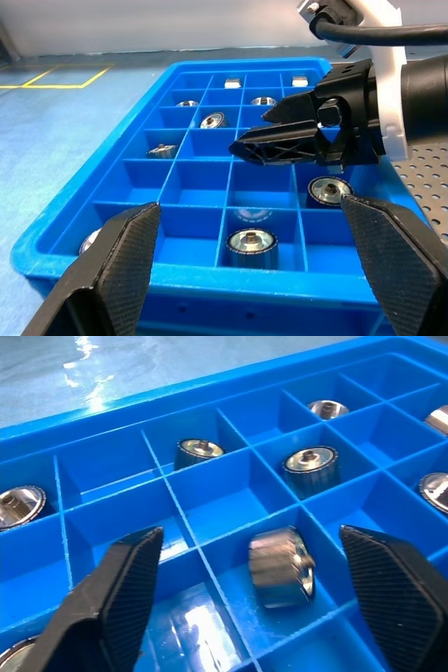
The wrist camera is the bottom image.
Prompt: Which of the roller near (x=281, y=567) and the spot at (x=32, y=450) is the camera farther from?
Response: spot at (x=32, y=450)

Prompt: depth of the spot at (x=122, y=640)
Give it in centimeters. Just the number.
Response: 6.5

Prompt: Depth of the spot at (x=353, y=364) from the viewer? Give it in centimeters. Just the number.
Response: 20.3

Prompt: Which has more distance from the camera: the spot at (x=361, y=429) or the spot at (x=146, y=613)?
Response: spot at (x=361, y=429)

